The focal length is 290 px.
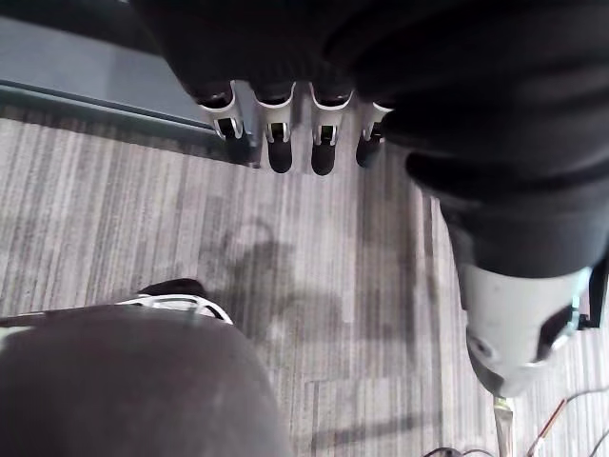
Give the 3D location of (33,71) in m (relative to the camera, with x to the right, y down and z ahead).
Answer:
(-0.413, -0.245, 0.420)

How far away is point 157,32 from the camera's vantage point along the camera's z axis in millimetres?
69

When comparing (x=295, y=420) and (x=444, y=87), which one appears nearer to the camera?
(x=444, y=87)

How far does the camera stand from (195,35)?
69 millimetres

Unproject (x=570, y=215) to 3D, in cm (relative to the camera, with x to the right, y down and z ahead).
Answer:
(5.6, -0.5, 6.3)

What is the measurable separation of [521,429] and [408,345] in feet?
1.449

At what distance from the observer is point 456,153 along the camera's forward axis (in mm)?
63

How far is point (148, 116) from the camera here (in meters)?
0.459

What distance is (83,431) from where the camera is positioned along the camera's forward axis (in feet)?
0.361

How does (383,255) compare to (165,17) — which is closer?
(165,17)

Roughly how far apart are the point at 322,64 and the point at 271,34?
0.54 inches

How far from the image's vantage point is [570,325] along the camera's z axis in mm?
87

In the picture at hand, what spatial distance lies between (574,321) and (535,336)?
1.2cm

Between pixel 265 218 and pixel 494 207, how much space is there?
0.584 m

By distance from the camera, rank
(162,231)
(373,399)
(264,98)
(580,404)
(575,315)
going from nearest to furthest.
(575,315)
(264,98)
(162,231)
(373,399)
(580,404)

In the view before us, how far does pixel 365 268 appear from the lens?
2.273ft

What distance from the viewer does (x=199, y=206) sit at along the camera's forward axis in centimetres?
59.0

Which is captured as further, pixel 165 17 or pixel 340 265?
pixel 340 265

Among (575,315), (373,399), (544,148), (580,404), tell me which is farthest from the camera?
(580,404)

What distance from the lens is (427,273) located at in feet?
2.462

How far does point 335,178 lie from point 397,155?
0.666 feet

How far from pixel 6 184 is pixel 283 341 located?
1.886 ft

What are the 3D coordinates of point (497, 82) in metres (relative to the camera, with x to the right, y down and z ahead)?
(0.033, -0.027, 0.051)
